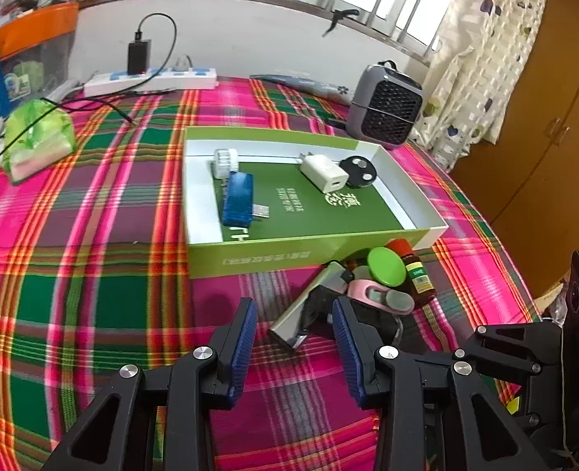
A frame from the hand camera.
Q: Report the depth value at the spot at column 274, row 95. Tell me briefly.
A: Roughly 437 millimetres.
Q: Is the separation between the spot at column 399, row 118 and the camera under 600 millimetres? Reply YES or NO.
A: YES
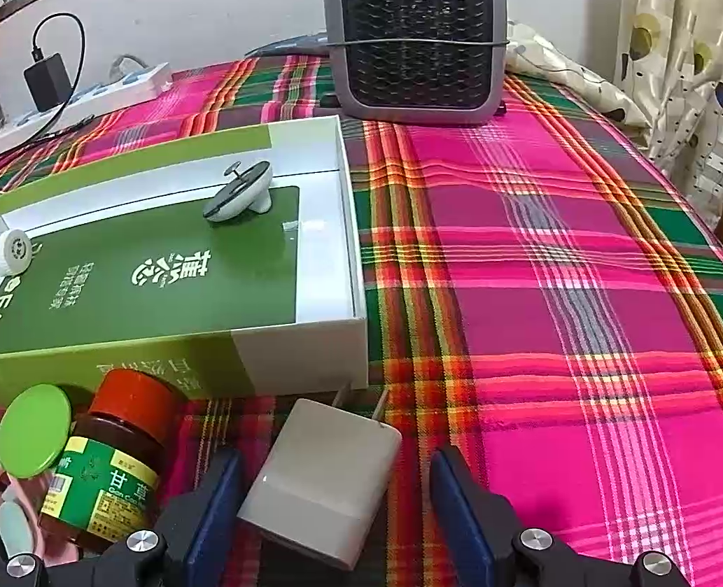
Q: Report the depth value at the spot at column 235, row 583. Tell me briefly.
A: Roughly 96 millimetres.
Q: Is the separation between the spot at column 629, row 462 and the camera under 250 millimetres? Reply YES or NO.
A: YES
